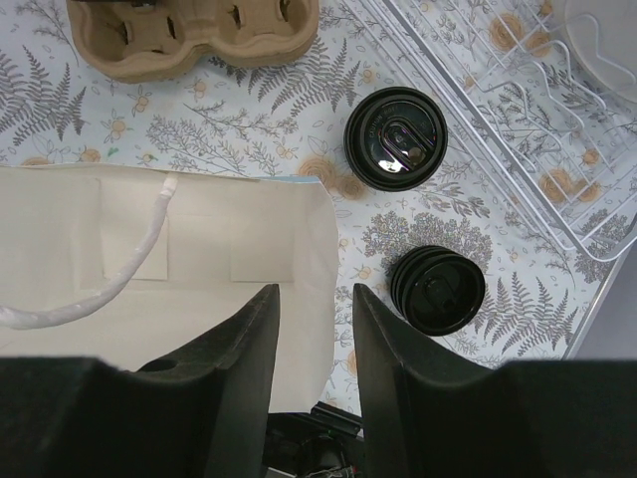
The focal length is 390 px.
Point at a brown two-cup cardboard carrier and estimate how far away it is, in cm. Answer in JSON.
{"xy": [146, 42], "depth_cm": 37.7}
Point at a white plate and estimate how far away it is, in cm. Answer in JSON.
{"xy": [611, 65], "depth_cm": 36.7}
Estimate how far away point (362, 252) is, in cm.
44.4
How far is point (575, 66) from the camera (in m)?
0.441
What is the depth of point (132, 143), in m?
0.409
